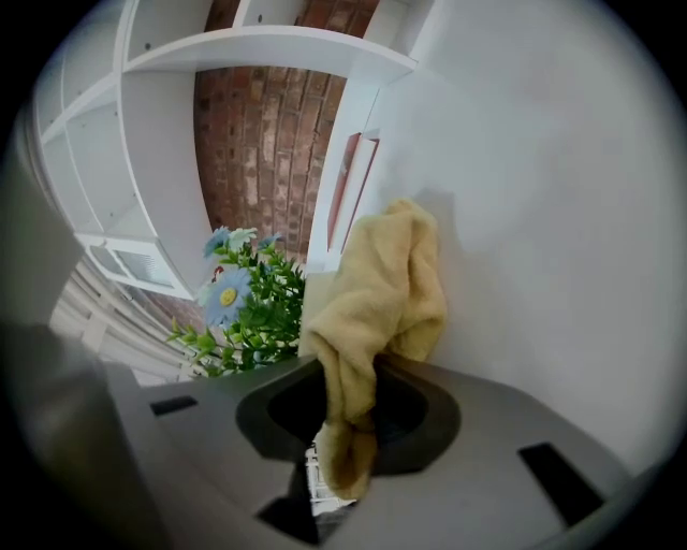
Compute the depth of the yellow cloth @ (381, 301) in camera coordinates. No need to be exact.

3 in

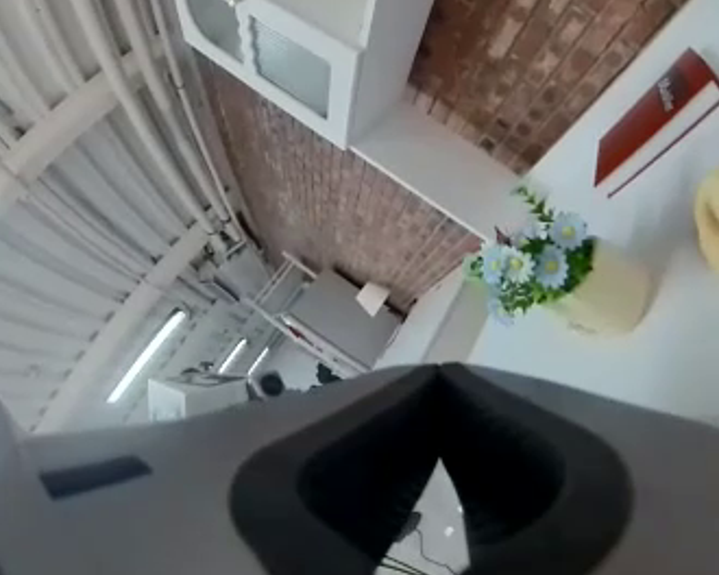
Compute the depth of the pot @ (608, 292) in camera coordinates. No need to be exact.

11 in

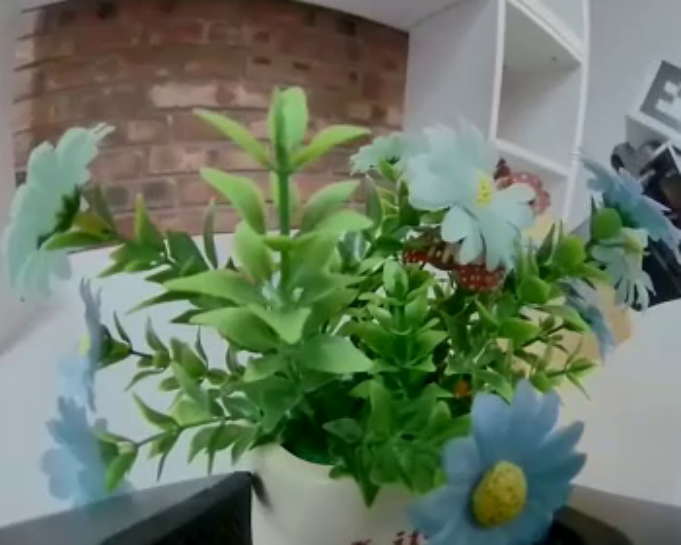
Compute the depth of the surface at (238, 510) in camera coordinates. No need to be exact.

3 in

